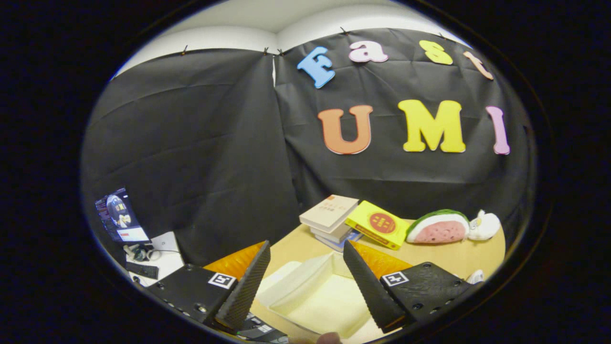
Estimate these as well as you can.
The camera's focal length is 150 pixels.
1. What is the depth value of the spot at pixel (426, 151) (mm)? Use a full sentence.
The estimated depth of the spot at pixel (426, 151) from the camera is 614 millimetres.
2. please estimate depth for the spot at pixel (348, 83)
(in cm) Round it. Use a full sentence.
From where the picture was taken, the spot at pixel (348, 83) is about 74 centimetres away.
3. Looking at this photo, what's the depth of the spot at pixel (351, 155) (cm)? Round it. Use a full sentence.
The estimated depth of the spot at pixel (351, 155) from the camera is 86 centimetres.
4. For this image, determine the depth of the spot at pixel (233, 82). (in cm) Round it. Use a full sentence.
Along the camera's viewing axis, the spot at pixel (233, 82) is 68 centimetres out.
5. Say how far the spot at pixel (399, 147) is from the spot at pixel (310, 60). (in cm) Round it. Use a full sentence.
As the crow flies, the spot at pixel (399, 147) to the spot at pixel (310, 60) is 88 centimetres.
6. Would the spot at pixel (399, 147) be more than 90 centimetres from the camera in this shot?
Nope.
